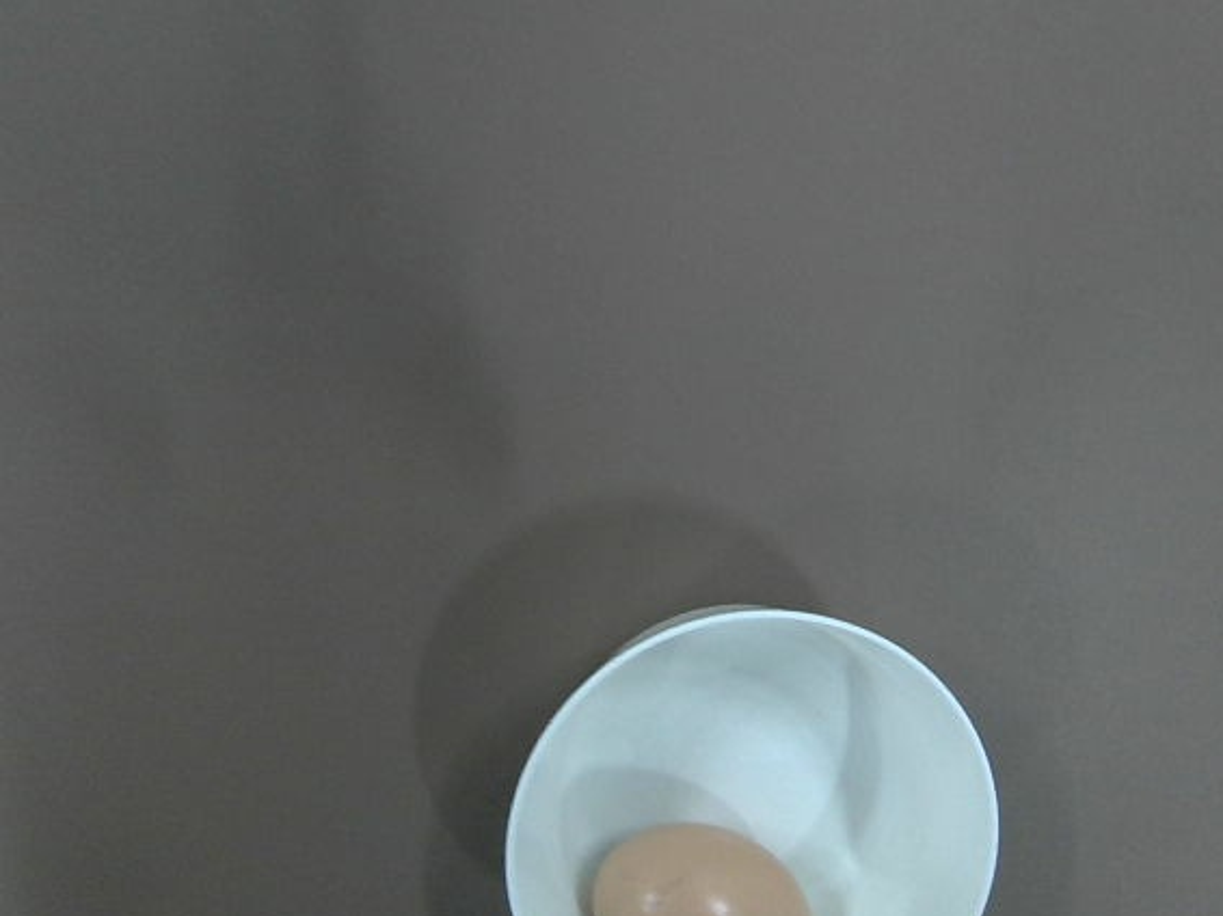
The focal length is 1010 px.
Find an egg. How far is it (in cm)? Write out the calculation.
Pixel: (679, 882)
Endpoints: (595, 884), (796, 884)
Apparent size = 796 − 595 = 201 px
True size ≈ 5.3 cm
Depth = focal length × true size ÷ apparent size = 1010 × 5.3 ÷ 201 = 26.6 cm
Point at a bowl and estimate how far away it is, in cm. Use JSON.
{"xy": [785, 729], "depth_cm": 28.5}
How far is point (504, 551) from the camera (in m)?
0.27
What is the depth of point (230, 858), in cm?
27.2
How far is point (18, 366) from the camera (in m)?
0.25
